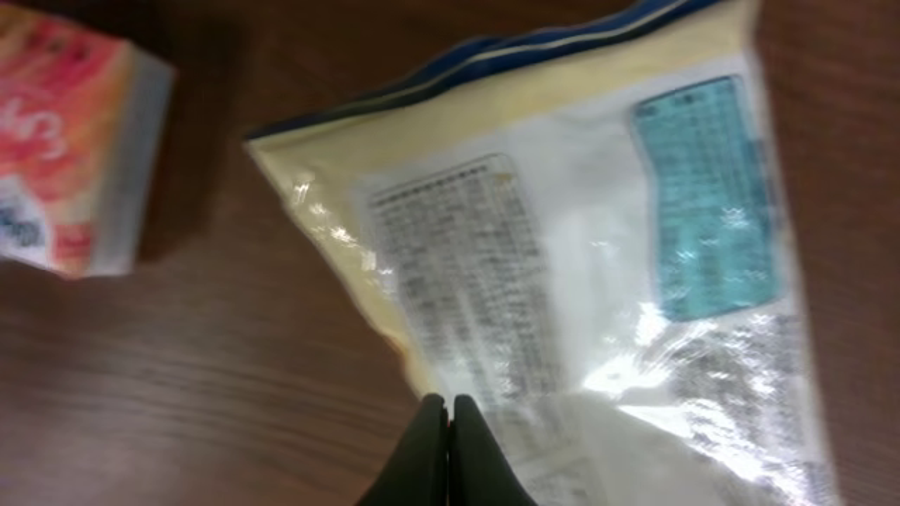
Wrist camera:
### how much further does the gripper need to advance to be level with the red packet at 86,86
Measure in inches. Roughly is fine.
3 inches

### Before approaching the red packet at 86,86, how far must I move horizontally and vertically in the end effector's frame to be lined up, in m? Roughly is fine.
left 0.11 metres and up 0.06 metres

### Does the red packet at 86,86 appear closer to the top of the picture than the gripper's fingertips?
yes

